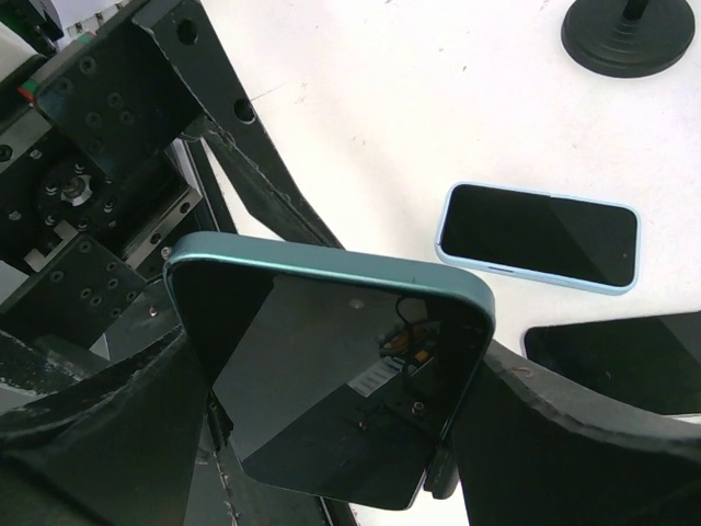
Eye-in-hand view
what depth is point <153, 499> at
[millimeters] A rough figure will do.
93
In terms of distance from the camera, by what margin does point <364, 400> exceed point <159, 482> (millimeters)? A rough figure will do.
30
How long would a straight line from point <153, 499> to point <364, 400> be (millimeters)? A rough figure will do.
56
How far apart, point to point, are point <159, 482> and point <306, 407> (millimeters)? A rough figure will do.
45
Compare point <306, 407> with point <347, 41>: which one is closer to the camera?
point <306, 407>
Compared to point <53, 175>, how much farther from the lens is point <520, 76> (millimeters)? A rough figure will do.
297
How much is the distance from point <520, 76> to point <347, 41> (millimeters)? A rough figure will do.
189
